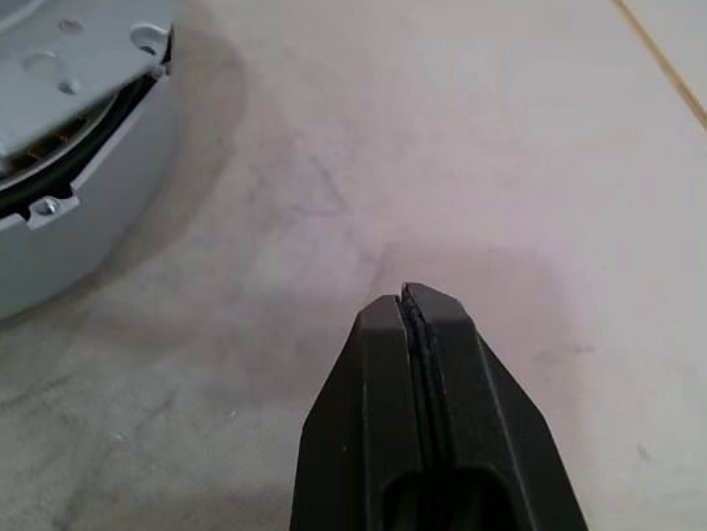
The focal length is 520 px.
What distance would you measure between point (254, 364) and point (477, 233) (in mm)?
64

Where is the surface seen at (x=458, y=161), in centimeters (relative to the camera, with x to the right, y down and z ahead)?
(2.9, -2.9, 14.2)

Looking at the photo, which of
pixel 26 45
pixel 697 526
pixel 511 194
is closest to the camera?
pixel 26 45

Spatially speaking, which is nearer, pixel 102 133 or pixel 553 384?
pixel 102 133

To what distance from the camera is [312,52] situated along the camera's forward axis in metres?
0.151

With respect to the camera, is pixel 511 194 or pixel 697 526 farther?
pixel 511 194

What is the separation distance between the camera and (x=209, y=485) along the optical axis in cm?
9.5

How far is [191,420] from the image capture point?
0.327 feet

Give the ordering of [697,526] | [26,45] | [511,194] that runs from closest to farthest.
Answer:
[26,45] < [697,526] < [511,194]

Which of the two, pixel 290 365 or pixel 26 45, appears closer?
pixel 26 45

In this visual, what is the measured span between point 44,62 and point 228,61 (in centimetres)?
6.5

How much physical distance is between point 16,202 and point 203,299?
40 millimetres

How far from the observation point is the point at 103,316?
0.347 feet

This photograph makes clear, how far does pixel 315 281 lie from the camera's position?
0.119 metres

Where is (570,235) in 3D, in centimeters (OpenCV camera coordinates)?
(5.7, -0.8, 13.7)

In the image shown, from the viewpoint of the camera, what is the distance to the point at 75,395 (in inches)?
3.83

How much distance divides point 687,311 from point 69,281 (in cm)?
14.6

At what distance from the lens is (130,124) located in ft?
0.316

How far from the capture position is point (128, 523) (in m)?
0.089

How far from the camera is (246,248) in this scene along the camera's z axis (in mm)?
119

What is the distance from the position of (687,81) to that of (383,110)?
12.0cm

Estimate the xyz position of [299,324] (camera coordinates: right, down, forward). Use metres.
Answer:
(-0.012, 0.013, 0.113)

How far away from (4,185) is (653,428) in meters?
0.134
